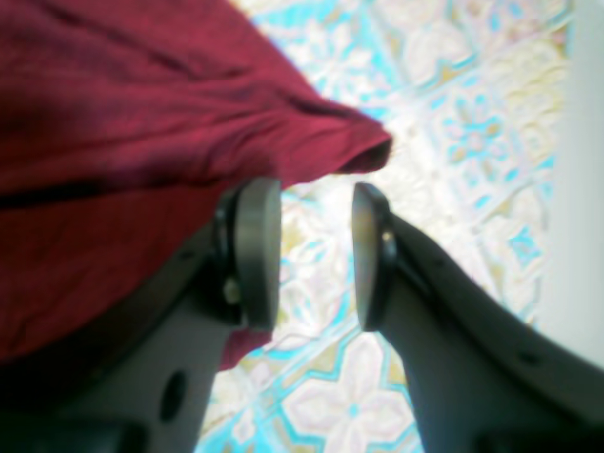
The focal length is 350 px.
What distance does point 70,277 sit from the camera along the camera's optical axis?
0.505ft

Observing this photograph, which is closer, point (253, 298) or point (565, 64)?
point (253, 298)

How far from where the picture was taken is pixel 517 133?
0.274m

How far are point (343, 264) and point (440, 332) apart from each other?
5.37 inches

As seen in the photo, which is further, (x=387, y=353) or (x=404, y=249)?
(x=387, y=353)

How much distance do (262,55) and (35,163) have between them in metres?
0.122

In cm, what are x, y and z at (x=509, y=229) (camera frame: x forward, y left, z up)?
(25.7, -15.7, -0.2)

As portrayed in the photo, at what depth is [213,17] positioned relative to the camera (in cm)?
19.1

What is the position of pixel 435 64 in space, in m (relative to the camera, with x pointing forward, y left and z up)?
(0.249, -0.096, 0.117)

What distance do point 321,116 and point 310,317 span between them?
0.112 m

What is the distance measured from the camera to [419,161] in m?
0.233

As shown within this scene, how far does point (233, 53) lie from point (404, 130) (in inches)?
4.64

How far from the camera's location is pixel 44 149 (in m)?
0.156

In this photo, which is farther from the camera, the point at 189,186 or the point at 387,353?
the point at 387,353

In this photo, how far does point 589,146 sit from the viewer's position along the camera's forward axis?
313 mm

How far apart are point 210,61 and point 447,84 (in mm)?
171

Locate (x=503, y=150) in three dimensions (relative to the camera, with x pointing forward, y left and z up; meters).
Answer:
(0.266, -0.157, 0.059)

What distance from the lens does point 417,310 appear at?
0.248 ft

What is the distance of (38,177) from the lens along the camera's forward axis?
6.06 inches

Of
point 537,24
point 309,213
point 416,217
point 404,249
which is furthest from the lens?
point 537,24

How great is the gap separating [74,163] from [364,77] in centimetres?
17.1

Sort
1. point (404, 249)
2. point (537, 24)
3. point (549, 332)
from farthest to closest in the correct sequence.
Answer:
point (537, 24) → point (549, 332) → point (404, 249)

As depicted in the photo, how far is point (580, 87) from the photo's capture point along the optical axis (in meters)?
0.318
